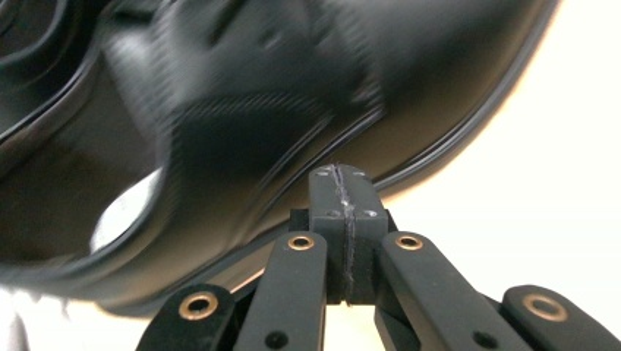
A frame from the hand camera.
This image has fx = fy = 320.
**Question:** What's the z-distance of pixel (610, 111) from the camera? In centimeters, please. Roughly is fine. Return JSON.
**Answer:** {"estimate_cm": 14}

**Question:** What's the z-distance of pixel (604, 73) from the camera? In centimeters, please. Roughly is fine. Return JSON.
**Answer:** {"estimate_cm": 14}

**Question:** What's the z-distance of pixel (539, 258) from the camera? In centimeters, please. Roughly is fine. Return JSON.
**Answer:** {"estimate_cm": 12}

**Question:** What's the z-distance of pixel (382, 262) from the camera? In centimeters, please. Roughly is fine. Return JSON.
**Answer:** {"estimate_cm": 7}

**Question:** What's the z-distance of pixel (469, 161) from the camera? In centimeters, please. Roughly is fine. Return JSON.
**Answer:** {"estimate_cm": 15}

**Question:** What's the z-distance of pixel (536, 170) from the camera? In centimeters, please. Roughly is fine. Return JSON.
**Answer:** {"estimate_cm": 14}

